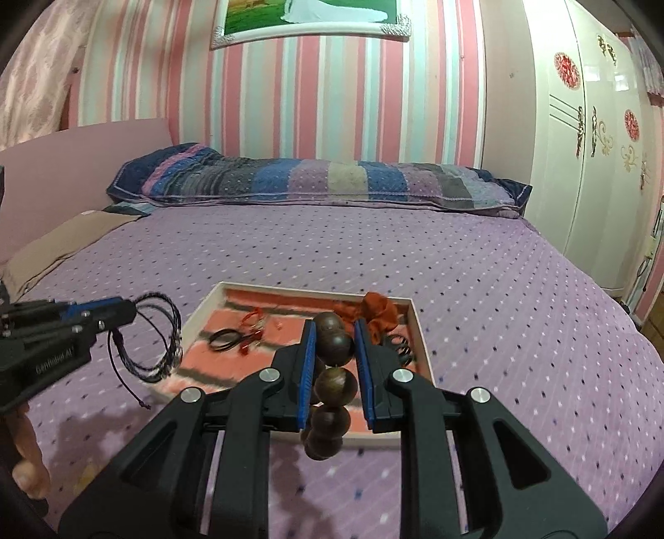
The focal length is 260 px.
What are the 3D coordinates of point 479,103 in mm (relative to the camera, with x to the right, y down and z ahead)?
(995, -1084, 1263)

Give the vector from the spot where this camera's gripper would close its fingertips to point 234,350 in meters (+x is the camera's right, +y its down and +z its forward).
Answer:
(-0.138, 0.086, 0.203)

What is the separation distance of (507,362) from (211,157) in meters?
1.75

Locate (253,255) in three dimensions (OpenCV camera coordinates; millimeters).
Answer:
(-187, -22, 601)

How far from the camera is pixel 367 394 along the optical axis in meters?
0.07

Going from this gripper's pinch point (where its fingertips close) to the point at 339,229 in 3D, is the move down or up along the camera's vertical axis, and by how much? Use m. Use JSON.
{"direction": "up", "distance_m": 0.142}

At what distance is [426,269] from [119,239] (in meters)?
1.00

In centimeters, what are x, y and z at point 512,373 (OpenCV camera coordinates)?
(26.6, 16.1, 28.1)

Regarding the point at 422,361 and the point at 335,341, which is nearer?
the point at 335,341

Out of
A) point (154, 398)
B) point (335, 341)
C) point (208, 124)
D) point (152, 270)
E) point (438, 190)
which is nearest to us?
point (335, 341)

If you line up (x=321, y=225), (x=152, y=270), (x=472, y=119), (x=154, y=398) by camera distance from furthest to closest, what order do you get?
(x=472, y=119)
(x=321, y=225)
(x=152, y=270)
(x=154, y=398)

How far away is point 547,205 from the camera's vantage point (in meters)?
0.94

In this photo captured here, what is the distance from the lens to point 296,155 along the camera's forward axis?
5.178ft

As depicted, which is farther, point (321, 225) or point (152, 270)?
point (321, 225)

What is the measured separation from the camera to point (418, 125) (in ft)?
4.62

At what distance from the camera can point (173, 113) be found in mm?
1456

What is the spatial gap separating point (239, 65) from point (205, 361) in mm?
1858

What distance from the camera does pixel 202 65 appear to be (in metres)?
1.28

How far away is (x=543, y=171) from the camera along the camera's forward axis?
879mm

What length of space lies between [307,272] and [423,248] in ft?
1.11

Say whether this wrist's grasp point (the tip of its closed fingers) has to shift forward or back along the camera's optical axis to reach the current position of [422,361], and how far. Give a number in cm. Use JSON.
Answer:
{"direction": "forward", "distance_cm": 17.2}

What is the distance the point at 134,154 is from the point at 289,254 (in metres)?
1.47

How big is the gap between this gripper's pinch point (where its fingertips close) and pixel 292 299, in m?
0.30

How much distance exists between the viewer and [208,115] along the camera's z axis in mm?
1471

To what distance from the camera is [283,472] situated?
7.27 inches

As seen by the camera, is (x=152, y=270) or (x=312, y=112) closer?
(x=152, y=270)

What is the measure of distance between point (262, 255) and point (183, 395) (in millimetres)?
558
